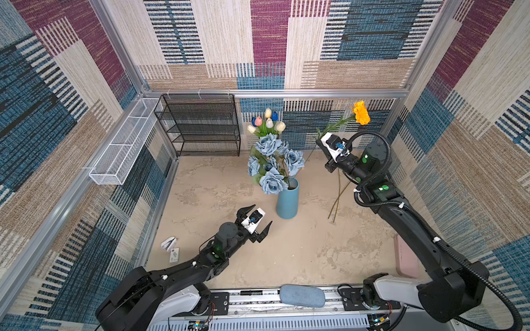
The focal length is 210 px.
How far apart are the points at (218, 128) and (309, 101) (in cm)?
50.5
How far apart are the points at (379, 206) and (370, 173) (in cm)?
8.9
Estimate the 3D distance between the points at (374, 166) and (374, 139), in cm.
81.2
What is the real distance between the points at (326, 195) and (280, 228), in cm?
29.1
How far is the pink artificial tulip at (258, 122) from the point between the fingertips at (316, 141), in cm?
33.3
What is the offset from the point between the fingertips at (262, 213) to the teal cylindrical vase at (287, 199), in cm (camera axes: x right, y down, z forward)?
10.0, -4.8, 4.3
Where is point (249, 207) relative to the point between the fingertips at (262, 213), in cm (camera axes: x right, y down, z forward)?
-5.1, -2.8, -3.1
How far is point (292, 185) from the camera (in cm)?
85.5
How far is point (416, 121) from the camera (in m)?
0.94
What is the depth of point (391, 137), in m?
1.14
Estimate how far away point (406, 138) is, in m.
1.01
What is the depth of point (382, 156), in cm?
52.1
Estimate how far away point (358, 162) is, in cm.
57.9
